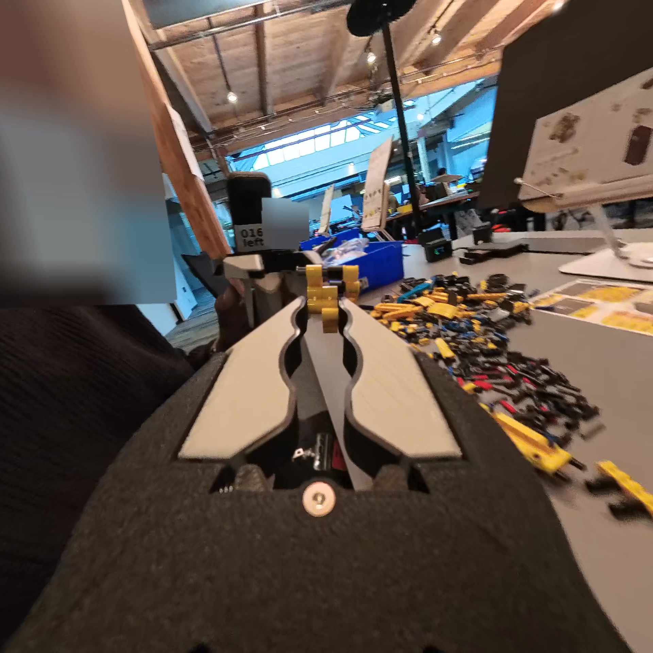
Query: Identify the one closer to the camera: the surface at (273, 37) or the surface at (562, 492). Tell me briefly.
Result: That would be the surface at (562, 492).
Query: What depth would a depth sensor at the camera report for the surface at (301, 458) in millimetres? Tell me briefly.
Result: It's roughly 330mm from the lens.
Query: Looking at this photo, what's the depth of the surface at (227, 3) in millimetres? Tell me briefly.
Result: The camera is 1859mm from the surface at (227, 3).
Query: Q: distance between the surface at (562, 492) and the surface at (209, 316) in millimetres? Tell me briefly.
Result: About 5280mm, straight-line.
